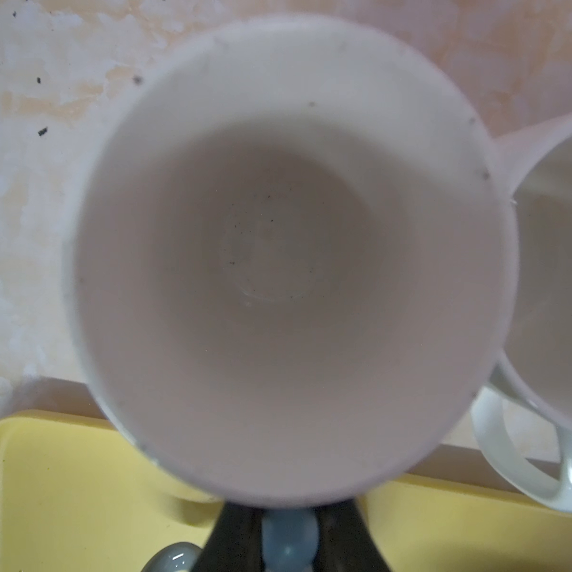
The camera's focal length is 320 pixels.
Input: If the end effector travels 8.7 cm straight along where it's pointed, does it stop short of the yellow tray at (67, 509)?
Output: nope
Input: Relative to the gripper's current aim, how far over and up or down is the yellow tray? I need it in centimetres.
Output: left by 13.2 cm, then down by 11.1 cm
